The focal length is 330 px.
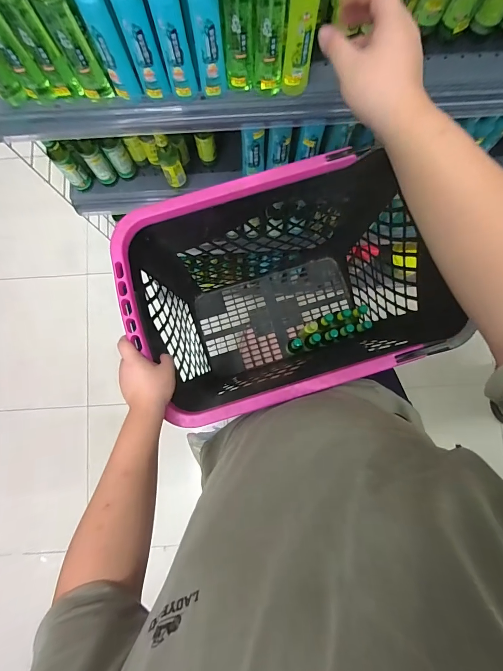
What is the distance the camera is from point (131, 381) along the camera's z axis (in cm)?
49.6

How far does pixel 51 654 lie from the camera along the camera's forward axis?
0.271 metres

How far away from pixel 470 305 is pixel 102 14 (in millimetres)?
500

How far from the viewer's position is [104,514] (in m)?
0.372

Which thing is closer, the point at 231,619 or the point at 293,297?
the point at 231,619

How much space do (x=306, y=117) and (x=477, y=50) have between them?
0.253 meters

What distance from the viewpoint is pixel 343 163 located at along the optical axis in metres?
0.566

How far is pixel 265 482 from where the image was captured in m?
0.291

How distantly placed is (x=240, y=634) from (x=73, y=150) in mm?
759

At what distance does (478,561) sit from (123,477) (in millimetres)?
370

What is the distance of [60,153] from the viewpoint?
0.614 m

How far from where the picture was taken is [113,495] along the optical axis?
392 millimetres

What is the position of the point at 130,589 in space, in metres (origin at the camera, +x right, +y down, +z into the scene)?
(-0.121, 0.254, 0.330)

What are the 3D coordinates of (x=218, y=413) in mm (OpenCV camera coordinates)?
(-53, 123, 522)

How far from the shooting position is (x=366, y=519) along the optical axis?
8.94 inches

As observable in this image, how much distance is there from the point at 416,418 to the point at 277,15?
1.988ft

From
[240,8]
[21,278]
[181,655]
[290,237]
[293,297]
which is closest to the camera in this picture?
[181,655]

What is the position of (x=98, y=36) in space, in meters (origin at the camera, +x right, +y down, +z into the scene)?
(-0.178, -0.350, 0.386)

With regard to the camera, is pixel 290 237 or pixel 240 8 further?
pixel 290 237

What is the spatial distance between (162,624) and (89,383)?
1.399 meters

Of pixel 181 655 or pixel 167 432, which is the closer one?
pixel 181 655

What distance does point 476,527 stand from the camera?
0.628ft

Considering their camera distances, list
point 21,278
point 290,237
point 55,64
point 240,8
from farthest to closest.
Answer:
point 21,278 > point 290,237 > point 55,64 > point 240,8
